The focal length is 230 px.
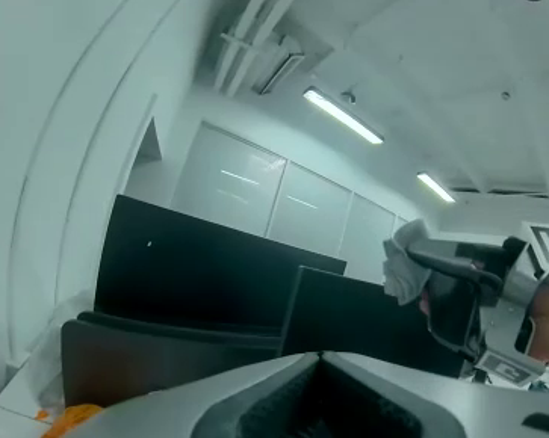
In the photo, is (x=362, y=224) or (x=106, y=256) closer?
(x=106, y=256)

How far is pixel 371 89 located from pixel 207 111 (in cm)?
216.2

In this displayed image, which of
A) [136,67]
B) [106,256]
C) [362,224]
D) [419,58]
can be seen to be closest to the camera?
[106,256]

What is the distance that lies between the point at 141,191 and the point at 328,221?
8.081 ft

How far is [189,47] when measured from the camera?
160.4cm

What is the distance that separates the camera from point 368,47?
7.139 feet

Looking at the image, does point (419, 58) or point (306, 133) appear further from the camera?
point (306, 133)

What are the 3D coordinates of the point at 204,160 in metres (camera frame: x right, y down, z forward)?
(-0.820, -0.685, 2.697)

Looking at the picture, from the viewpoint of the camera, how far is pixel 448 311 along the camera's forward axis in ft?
0.607

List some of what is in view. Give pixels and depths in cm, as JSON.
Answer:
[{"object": "monitor", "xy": [344, 316], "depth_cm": 31.2}, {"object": "cloth", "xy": [404, 263], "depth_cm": 23.8}]

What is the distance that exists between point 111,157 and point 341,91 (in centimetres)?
312.5

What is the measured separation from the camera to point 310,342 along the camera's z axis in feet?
0.961

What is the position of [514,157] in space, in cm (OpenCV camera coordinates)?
(383.6, -115.5, 249.8)

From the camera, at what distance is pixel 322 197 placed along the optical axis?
331.8 centimetres

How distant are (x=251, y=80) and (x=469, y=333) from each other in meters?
3.196

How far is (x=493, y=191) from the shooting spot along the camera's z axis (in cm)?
354.3

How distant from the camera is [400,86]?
7.827ft

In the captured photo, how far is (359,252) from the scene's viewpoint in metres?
3.575
